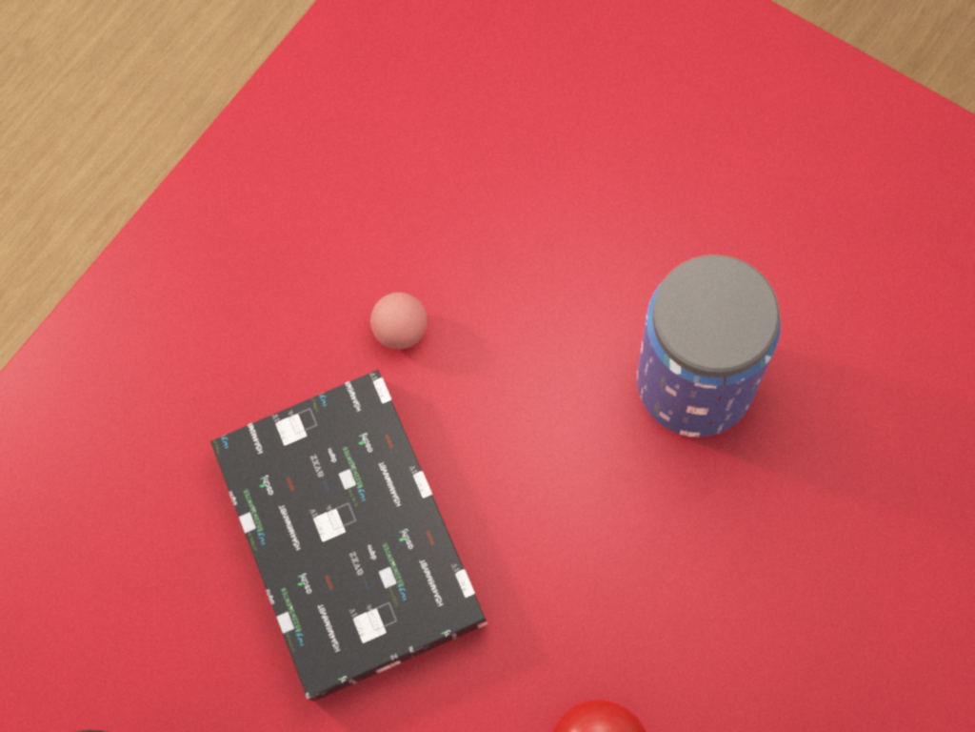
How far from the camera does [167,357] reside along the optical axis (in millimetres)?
1041

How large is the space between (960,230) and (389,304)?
17.49 inches

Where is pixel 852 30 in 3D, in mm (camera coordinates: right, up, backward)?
(588, 539, -2162)

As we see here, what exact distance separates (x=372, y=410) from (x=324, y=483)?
65 mm

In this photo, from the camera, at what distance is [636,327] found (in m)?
1.028

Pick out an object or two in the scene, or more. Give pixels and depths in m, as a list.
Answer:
- ball (398, 320): 0.996 m

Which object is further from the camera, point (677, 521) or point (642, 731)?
point (677, 521)

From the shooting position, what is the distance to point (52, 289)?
209.6 cm

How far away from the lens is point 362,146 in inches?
42.91

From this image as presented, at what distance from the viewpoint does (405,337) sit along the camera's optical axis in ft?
3.286

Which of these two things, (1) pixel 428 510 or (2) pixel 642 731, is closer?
(2) pixel 642 731

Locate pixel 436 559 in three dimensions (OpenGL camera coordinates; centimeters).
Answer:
(-3.6, -13.7, -95.1)

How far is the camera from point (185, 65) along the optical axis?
2210 millimetres

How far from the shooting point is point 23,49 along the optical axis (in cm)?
223.7

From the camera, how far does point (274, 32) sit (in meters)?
2.220

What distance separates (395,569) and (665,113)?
42.7 cm

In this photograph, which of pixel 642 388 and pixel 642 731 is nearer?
pixel 642 731

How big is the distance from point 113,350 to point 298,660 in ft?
0.958
